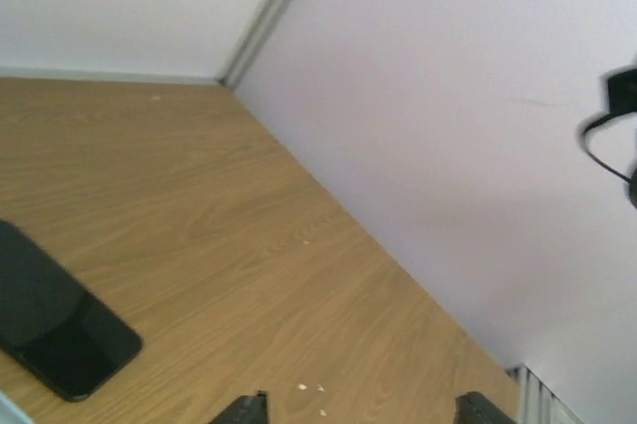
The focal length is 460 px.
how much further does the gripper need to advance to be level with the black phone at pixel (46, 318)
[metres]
0.196 metres more.

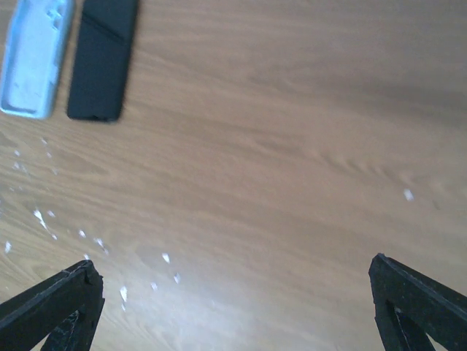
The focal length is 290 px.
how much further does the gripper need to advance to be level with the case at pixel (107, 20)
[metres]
0.288 metres more.

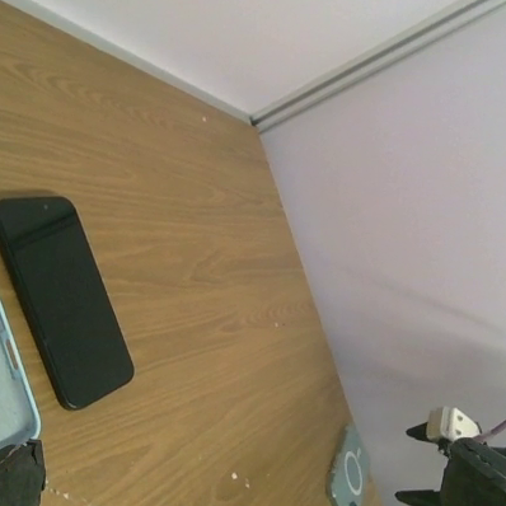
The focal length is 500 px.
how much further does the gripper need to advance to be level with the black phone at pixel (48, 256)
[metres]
0.248 metres more.

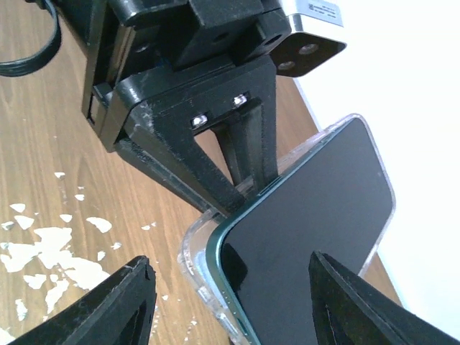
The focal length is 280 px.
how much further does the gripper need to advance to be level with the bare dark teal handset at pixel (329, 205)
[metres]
0.049 metres more.

